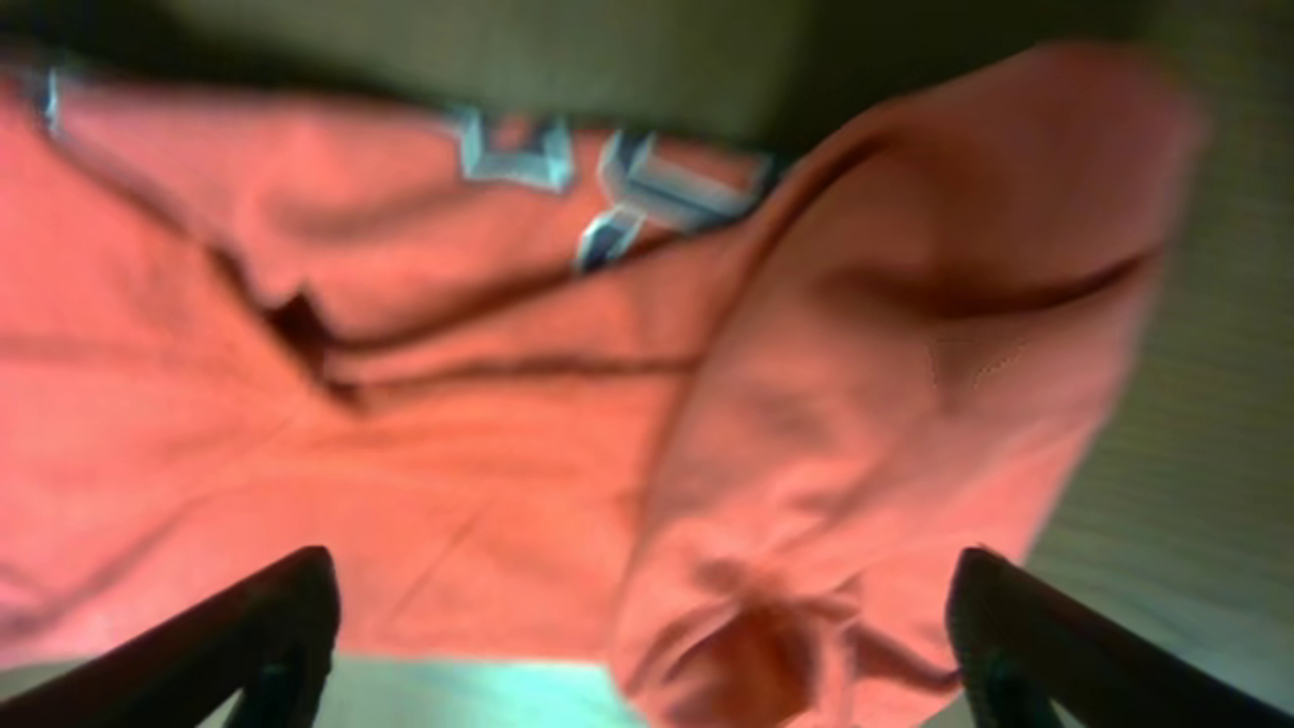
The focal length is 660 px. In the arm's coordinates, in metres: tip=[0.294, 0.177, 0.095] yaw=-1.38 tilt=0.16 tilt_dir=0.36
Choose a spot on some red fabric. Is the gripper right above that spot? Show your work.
Red fabric: pixel (654, 466)
Spot straight below the gripper: (651, 406)
Offset right in the image ≈ 0.001 m
Offset up in the image ≈ -0.018 m
Image right, in the arm's axes = (cos(yaw), sin(yaw)) = (cos(-1.38), sin(-1.38)) = (0.190, -0.982)
Image up, in the arm's axes = (-sin(yaw), cos(yaw)) = (0.982, 0.190)
Move = offset right · image right + offset up · image up = 0.001 · (0.190, -0.982) + (-0.018) · (0.982, 0.190) = (-0.017, -0.004) m
Target = tip + move = (0.294, 0.177) + (-0.017, -0.004) = (0.277, 0.173) m
Length of the move = √((-0.017)² + (-0.004)²) = 0.017 m
Lined up (within 0.02 m)? 0.017 < 0.02, so yes
